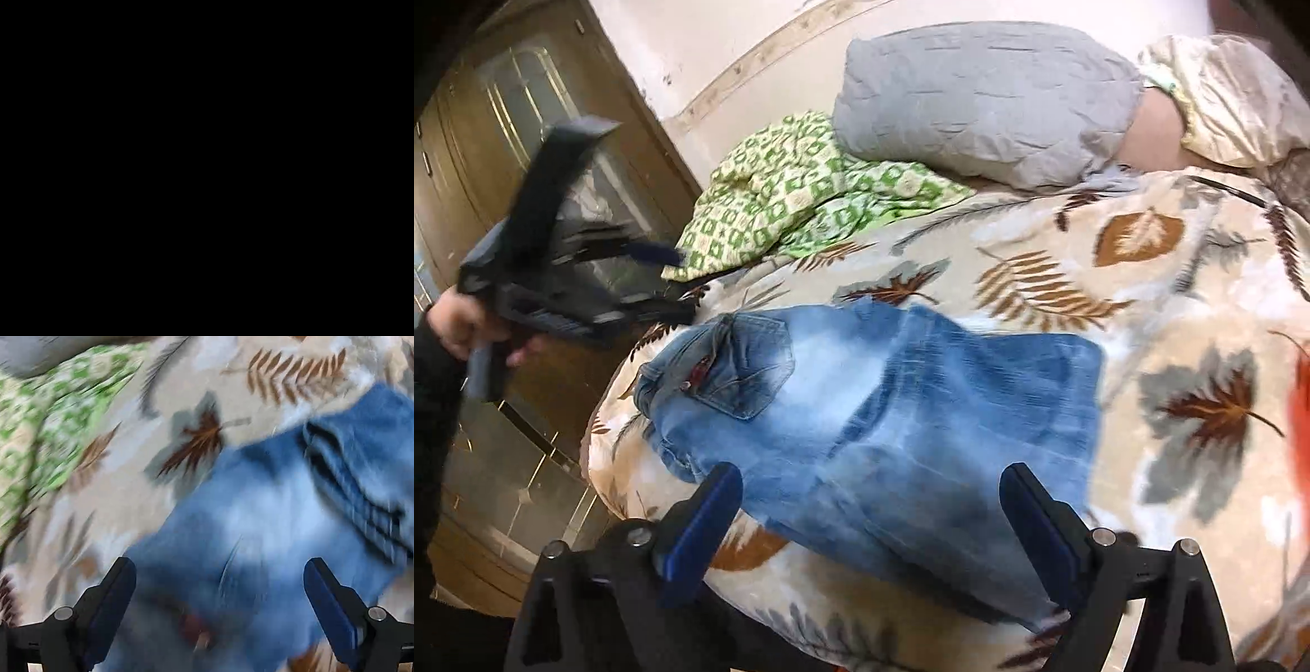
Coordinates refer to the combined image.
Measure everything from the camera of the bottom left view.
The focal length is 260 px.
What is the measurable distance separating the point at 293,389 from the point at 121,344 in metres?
0.341

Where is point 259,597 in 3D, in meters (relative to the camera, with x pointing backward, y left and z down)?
(-0.229, -0.048, 0.088)

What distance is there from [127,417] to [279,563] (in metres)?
0.326

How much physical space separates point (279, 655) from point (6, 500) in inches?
18.36

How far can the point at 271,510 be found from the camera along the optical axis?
0.792 ft

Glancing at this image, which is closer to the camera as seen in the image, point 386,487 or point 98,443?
point 386,487

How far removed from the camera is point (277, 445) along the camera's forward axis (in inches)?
9.81

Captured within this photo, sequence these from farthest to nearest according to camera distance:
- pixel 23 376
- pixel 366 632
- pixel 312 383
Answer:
pixel 23 376 → pixel 312 383 → pixel 366 632

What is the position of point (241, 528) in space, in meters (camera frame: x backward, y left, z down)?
(-0.245, -0.032, 0.023)

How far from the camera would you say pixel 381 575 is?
0.214m

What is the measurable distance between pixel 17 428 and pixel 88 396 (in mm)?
145

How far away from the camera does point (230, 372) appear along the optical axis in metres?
0.359

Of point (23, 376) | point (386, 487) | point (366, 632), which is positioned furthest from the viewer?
point (23, 376)

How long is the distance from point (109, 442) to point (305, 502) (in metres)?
0.313

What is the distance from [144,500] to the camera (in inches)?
13.30

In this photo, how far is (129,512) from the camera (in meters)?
0.341

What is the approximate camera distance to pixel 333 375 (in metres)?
0.303

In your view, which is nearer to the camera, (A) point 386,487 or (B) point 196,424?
(A) point 386,487

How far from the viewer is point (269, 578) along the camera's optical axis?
0.231m

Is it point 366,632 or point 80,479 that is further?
point 80,479

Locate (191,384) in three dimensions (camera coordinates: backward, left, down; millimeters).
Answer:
(-376, 24, -185)

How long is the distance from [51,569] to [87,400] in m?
0.299

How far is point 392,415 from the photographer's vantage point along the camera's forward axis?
215 mm
